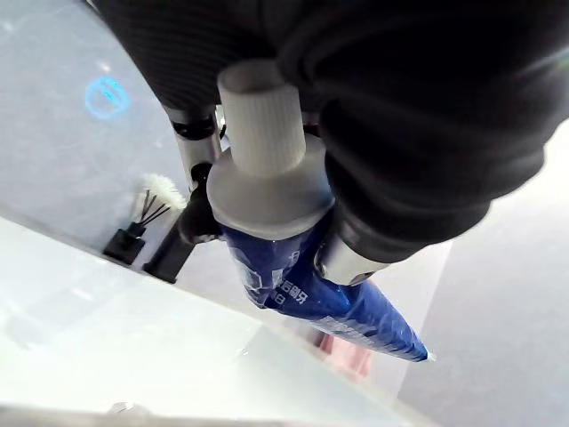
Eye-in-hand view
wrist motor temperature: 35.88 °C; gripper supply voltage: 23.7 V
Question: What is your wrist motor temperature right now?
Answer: 35.88 °C

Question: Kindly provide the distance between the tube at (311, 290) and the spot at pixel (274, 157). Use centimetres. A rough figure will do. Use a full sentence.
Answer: The tube at (311, 290) and the spot at pixel (274, 157) sit about 6 cm from each other.

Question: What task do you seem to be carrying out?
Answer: I seem to be gripping and moving a tube that looks like toothpaste.

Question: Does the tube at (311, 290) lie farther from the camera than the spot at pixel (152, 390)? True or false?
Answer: False.

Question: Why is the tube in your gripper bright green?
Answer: The tube isn't green; its body is blue.

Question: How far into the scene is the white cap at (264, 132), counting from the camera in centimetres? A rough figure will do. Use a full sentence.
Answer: Along the camera's viewing axis, the white cap at (264, 132) is 7 cm out.

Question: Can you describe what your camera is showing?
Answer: A black gripper holds a blue tube with a white cap above a pale surface, with a small dark container holding a white, flower-like tuft on dark stems off to the left.

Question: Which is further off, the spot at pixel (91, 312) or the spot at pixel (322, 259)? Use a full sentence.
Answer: When the spot at pixel (91, 312) and the spot at pixel (322, 259) are compared by camera distance, the farther is the spot at pixel (91, 312).

